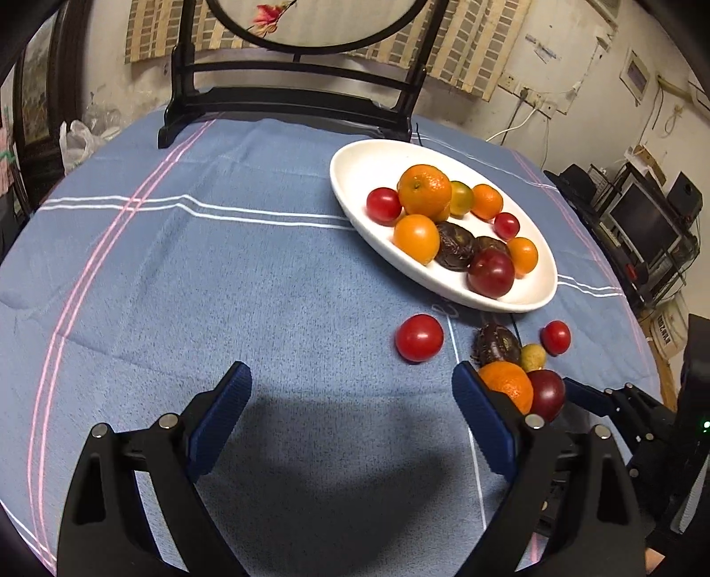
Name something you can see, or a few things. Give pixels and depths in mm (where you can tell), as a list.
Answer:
- white plastic bag [77, 142]
- dark brown fruit [497, 344]: 165 mm
- black wooden stand [284, 102]: 317 mm
- dark red plum [547, 393]: 132 mm
- white oval plate [356, 160]: 264 mm
- small yellow fruit [533, 357]: 167 mm

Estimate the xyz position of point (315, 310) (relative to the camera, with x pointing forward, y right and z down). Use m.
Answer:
(0.173, -0.023, 0.011)

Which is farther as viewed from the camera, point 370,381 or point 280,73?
point 280,73

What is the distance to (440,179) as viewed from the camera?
189mm

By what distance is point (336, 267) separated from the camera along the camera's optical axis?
19.7 cm

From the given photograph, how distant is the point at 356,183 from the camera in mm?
254

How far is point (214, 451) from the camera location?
0.229 feet

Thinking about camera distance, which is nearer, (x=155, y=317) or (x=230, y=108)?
(x=155, y=317)

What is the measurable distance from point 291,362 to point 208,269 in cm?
8.8

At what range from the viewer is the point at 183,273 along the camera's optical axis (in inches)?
6.41

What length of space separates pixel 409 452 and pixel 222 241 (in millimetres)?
191

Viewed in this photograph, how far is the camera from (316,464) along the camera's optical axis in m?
0.12

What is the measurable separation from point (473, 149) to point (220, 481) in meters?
0.65

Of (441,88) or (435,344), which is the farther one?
(441,88)

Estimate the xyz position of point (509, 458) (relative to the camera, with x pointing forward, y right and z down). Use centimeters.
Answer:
(5.8, 4.6, 4.8)

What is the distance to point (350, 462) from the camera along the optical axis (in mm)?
122

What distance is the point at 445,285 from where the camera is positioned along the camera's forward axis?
0.530ft

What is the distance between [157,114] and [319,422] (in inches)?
21.38
